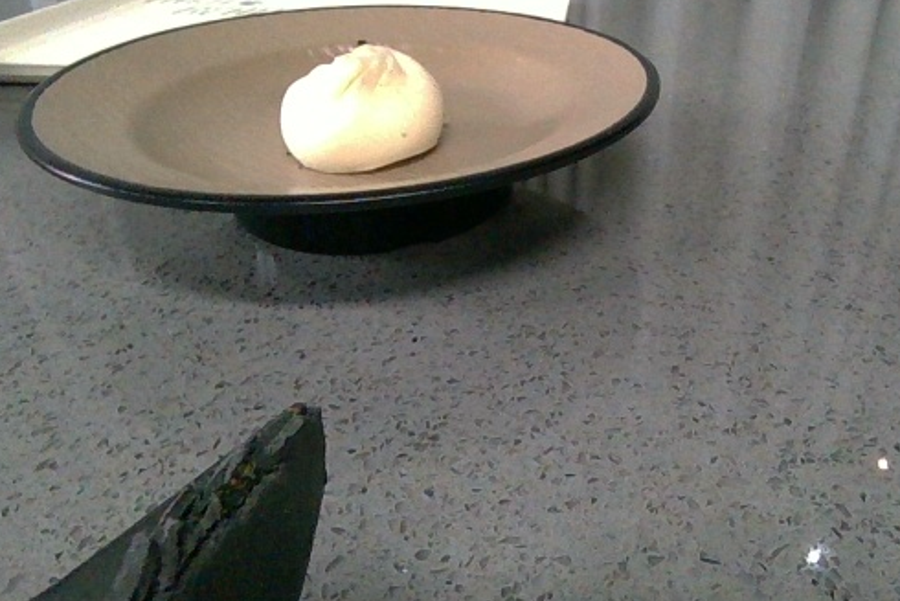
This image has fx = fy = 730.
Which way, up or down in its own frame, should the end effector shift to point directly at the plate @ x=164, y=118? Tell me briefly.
Move the gripper down.
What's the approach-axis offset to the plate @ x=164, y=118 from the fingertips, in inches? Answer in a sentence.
The forward distance from the fingertips along the gripper's axis to the plate @ x=164, y=118 is 7.6 in.
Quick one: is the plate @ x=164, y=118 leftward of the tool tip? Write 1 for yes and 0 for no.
1
